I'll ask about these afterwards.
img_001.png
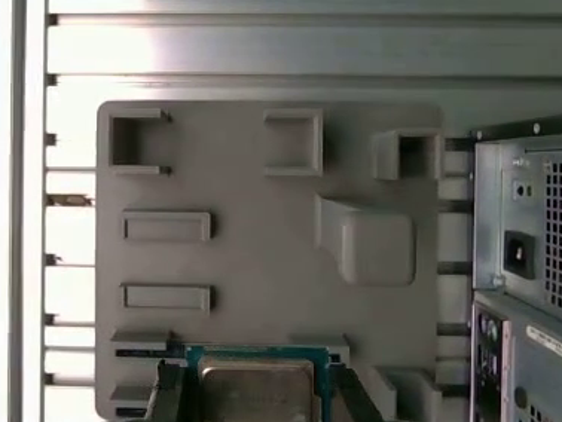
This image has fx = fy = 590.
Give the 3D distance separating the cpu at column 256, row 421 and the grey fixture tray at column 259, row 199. approx. 229 mm
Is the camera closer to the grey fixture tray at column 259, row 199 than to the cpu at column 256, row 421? no
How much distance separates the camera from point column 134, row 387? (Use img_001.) approx. 380 mm
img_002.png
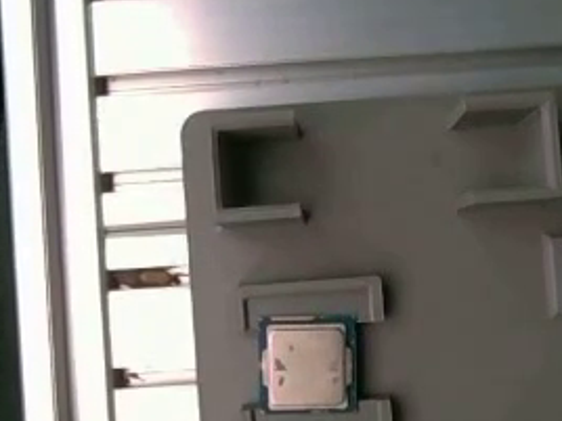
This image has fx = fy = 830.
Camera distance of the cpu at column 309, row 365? approx. 316 mm
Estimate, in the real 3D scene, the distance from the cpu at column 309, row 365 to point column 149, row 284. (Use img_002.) approx. 76 mm
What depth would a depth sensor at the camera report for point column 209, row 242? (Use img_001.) approx. 377 mm
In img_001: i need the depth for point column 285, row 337 approx. 386 mm
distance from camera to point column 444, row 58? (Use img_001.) approx. 385 mm
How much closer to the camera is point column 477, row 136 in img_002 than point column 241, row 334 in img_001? 56 mm
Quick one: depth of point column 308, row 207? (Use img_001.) approx. 380 mm
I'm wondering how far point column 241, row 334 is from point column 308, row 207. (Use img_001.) approx. 93 mm
